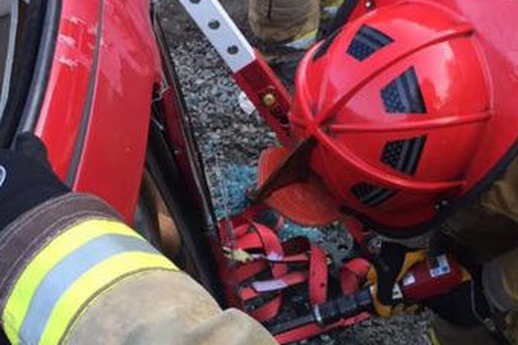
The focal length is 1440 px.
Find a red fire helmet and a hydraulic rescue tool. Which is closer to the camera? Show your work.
Red fire helmet: pixel (418, 90), depth ≈ 156.6 cm
Hydraulic rescue tool: pixel (401, 294), depth ≈ 198.0 cm
Depths: 156.6 < 198.0
Closer: red fire helmet
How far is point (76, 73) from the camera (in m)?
1.36
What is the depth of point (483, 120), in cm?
160.1
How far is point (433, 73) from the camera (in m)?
1.57
